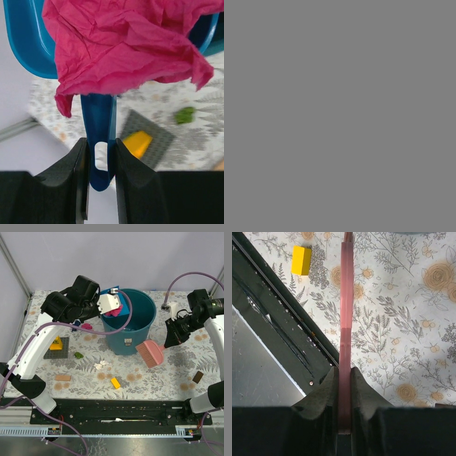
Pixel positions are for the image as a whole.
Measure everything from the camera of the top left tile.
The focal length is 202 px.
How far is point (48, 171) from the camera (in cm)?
8.2
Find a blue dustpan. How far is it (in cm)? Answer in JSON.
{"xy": [98, 119], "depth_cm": 12.5}
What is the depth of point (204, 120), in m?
0.422
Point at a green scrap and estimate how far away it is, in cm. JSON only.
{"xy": [185, 115], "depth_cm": 43.1}
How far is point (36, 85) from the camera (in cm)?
71.2
